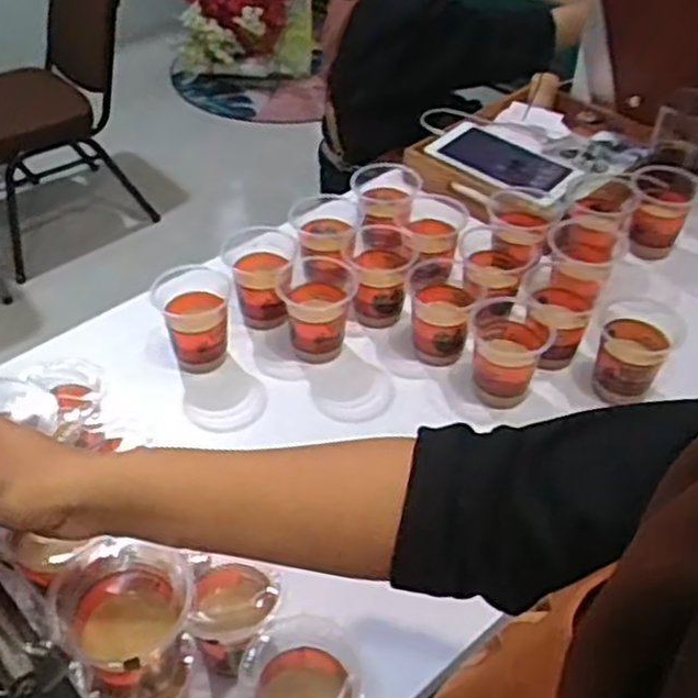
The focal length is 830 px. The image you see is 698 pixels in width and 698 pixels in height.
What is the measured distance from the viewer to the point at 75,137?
230.9cm

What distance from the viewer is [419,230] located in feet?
3.407

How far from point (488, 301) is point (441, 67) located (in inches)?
31.83

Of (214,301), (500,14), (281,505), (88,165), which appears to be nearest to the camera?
(281,505)

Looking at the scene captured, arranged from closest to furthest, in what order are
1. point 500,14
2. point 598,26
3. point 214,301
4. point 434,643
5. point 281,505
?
point 281,505
point 434,643
point 214,301
point 598,26
point 500,14

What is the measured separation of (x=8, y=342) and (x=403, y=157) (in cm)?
150.8

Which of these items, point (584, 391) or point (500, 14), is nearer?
point (584, 391)

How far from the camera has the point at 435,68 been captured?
1567mm

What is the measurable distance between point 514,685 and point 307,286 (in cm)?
70.9

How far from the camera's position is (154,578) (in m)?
0.582

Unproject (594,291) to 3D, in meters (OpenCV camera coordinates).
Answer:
(0.285, -0.067, 0.973)

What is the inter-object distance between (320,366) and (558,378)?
0.275m

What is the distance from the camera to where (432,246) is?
1003 mm

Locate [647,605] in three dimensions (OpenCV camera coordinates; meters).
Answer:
(0.074, 0.063, 0.206)

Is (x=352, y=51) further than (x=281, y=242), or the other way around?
(x=352, y=51)

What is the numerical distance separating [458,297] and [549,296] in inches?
4.20

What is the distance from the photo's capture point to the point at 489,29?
1.497 meters

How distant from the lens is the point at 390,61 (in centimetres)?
154.8

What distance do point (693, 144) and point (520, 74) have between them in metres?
0.515

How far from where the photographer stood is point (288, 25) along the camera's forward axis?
275.3 cm

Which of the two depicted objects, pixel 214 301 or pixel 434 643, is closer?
pixel 434 643

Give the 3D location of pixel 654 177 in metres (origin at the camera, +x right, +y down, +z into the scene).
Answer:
(0.397, -0.223, 1.088)

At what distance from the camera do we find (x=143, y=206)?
254.0 cm
